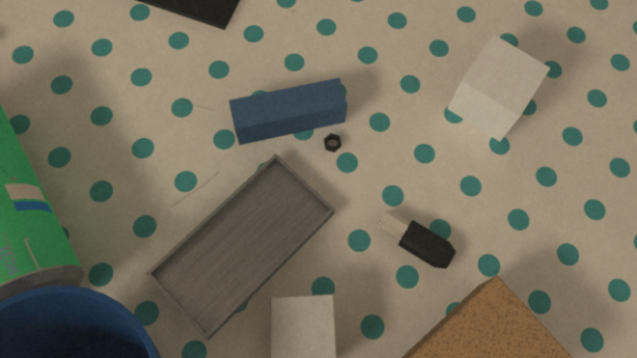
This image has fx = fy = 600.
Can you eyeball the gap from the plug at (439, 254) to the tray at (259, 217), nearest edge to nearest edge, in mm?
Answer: 26
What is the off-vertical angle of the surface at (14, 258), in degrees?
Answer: 58
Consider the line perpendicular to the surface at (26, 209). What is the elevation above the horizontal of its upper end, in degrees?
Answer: 34
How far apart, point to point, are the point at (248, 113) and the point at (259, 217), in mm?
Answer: 60
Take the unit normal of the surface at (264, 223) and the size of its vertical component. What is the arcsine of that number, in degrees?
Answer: 90
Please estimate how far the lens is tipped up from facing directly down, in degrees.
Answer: 18
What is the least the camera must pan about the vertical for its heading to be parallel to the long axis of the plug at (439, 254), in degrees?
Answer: 61
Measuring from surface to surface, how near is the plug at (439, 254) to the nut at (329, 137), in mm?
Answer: 48
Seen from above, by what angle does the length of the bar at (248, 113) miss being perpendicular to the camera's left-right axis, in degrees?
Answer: 73
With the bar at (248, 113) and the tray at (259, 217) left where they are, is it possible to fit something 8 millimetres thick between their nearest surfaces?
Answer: Yes.
